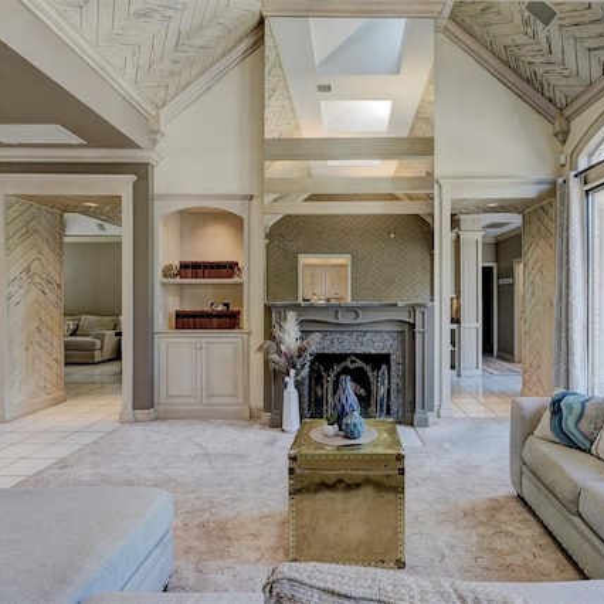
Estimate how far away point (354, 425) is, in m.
2.268
